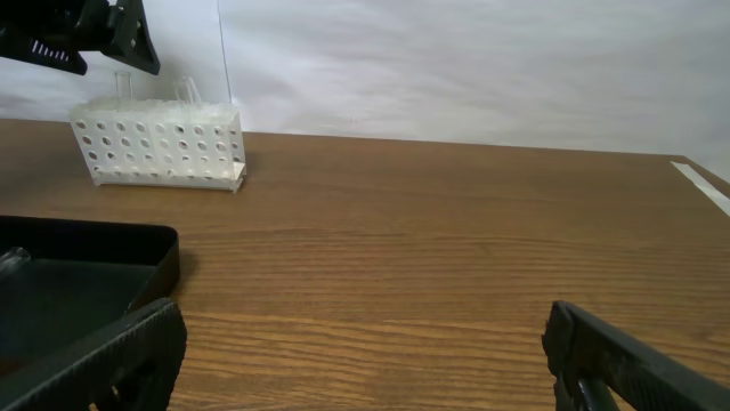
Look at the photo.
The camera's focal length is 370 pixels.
If the gripper wants to line up with the rack at pixel [160, 146], which way should it move laterally?

left

Can you say whether the gripper must move left to come in line with the tray at pixel [80, 242], which is not moving?

Yes.

Which direction in the image, down or up, should the tray at pixel [80, 242] be moved toward the rack at pixel [160, 146]?

up

